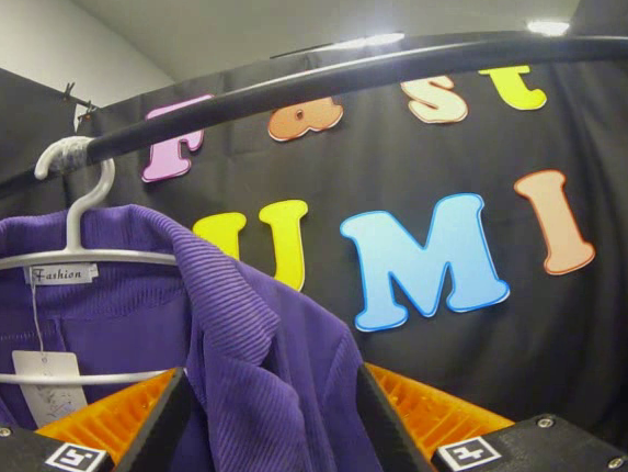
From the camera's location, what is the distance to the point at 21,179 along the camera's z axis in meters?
0.214

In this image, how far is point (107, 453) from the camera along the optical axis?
0.224 ft

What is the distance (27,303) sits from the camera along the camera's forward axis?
0.178 metres

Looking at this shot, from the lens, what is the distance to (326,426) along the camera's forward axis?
0.235m

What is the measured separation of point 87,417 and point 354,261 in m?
0.749

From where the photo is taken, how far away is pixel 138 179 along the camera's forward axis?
3.322 ft

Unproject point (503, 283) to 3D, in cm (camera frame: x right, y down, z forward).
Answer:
(43.2, 12.9, 71.2)

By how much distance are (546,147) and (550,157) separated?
36 millimetres

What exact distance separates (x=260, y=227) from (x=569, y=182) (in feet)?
2.816

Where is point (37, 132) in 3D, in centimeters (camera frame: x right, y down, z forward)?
(-98.1, -40.6, 91.8)

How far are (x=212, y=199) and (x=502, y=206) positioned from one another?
2.558ft

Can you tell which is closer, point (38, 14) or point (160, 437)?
point (160, 437)

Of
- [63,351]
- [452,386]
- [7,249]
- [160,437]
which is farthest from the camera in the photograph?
[452,386]

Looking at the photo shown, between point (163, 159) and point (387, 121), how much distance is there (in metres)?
0.691

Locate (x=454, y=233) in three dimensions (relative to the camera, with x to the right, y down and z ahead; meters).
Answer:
(0.328, -0.002, 0.775)

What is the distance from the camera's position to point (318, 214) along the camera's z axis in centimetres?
88.1

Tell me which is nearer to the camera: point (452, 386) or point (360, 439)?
point (360, 439)

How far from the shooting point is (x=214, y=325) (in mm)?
189

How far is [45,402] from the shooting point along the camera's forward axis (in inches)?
6.58

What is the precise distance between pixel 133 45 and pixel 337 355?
2.632 metres

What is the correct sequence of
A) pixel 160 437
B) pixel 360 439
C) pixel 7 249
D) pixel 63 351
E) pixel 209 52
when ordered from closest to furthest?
1. pixel 160 437
2. pixel 7 249
3. pixel 63 351
4. pixel 360 439
5. pixel 209 52

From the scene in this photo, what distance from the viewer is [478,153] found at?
834 mm

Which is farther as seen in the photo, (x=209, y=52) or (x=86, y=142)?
(x=209, y=52)
